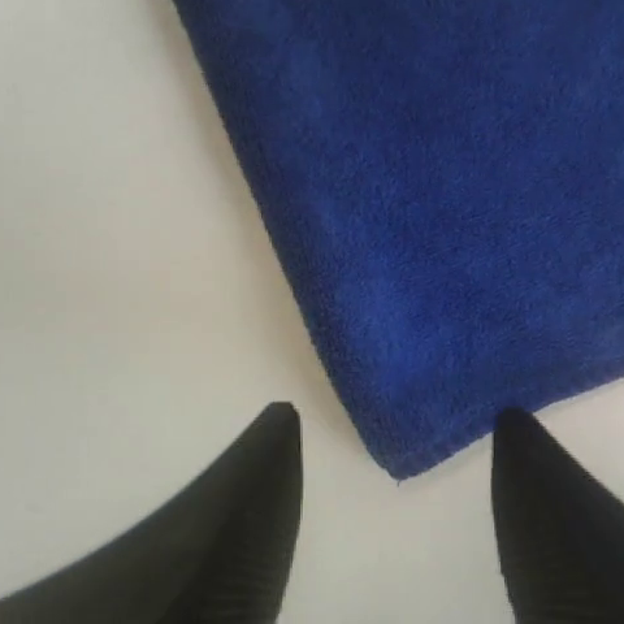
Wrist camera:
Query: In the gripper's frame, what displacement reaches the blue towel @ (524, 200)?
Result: Go 3.6 cm to the right, 3.2 cm up and 7.0 cm forward.
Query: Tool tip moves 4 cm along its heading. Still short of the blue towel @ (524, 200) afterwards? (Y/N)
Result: Y
